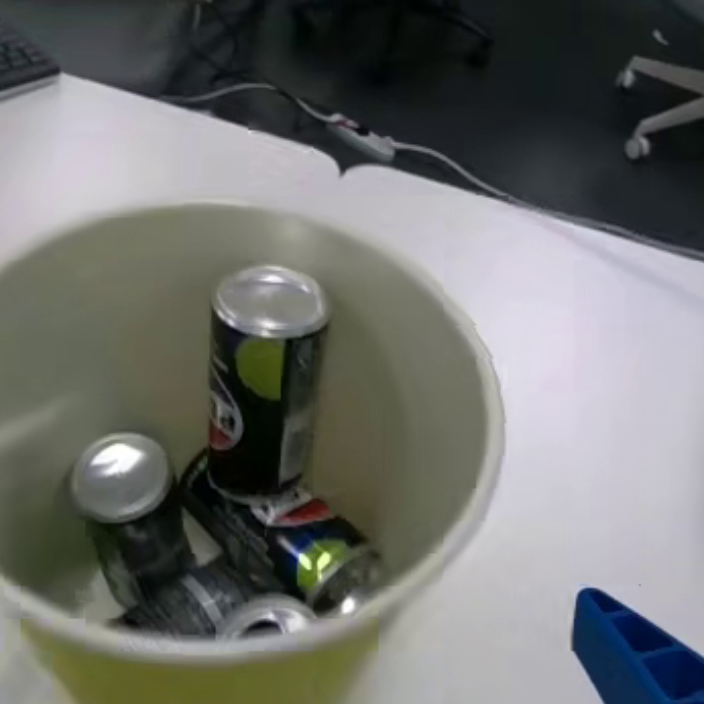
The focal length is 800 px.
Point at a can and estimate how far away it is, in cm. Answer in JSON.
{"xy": [269, 338], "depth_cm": 32.2}
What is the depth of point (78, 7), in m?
1.768
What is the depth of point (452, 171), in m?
2.198
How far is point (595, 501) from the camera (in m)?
0.534
